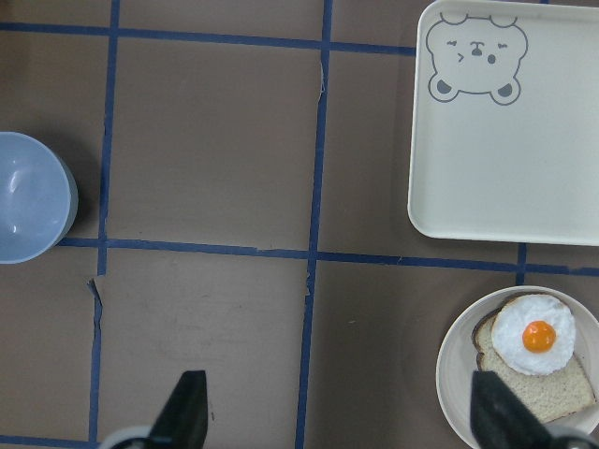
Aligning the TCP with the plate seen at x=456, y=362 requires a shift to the right.
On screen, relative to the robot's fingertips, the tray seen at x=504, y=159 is higher.
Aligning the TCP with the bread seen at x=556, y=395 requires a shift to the right.
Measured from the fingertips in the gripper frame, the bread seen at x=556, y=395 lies 0.271 m to the right, 0.165 m down and 0.305 m forward.
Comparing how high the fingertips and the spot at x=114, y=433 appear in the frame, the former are higher.
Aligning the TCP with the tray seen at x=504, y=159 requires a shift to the right.
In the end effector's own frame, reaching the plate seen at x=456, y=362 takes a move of 0.164 m to the right, 0.134 m down and 0.323 m forward.
